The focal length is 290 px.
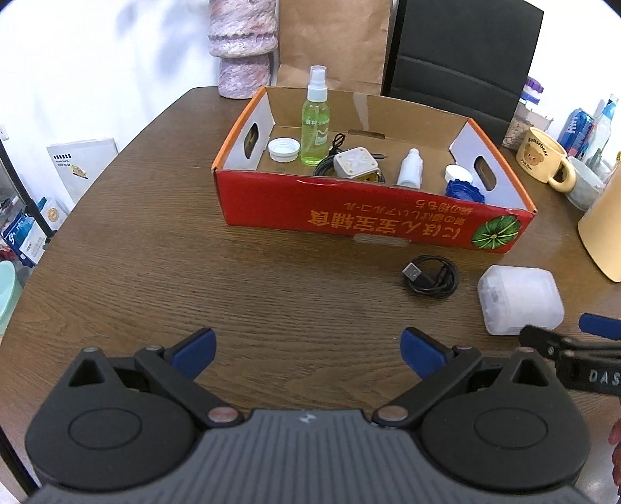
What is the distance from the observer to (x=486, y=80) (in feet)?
1.233

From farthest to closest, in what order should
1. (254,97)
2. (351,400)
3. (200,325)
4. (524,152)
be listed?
(524,152) → (254,97) → (200,325) → (351,400)

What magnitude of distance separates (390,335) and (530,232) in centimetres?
28.3

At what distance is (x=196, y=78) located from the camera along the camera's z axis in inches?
22.04

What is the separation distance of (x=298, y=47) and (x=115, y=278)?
503 mm

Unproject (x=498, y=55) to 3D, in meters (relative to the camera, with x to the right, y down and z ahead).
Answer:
(0.333, -0.359, 0.330)

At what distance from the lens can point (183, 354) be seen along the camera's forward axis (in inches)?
3.97

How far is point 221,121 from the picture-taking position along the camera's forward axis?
43.8cm

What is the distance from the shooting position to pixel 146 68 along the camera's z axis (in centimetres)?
53.3

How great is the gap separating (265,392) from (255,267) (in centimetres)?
11.4

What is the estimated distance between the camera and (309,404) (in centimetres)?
19.2

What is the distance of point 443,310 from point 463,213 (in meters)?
0.093

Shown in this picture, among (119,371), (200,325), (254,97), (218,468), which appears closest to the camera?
(218,468)

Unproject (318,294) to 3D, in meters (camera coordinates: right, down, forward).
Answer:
(0.008, 0.030, 0.249)

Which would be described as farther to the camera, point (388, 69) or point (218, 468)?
point (388, 69)

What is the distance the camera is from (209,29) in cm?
38.1

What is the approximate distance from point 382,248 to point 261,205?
0.126 m

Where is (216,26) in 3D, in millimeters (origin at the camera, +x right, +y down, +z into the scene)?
(-164, -412, 369)

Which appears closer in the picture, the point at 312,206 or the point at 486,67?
the point at 312,206

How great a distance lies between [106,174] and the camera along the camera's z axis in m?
0.346

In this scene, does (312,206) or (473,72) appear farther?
(473,72)

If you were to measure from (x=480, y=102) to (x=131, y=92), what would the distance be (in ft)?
2.760

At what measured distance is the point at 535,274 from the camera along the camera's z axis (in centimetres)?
22.5
